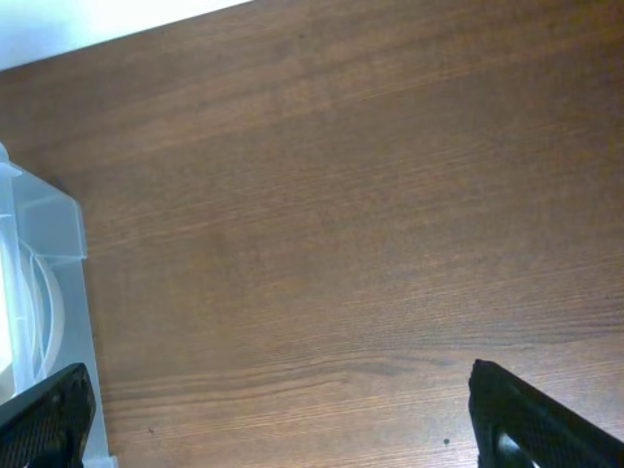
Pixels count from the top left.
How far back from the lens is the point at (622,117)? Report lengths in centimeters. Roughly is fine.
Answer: approx. 43 centimeters
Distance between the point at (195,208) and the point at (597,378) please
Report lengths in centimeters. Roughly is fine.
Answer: approx. 41 centimeters
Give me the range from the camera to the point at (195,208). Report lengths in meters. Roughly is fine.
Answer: approx. 0.44 meters
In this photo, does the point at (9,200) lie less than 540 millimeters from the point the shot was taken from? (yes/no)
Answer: yes
